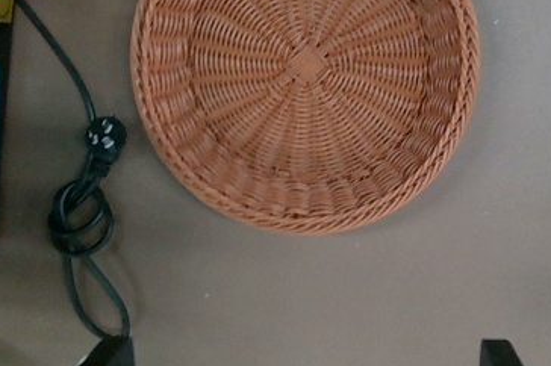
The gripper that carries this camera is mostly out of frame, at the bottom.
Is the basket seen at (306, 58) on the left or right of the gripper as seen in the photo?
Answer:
left
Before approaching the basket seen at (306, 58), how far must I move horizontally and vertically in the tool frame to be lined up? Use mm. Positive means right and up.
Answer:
-30, 82
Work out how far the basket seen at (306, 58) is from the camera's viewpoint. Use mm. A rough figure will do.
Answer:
533
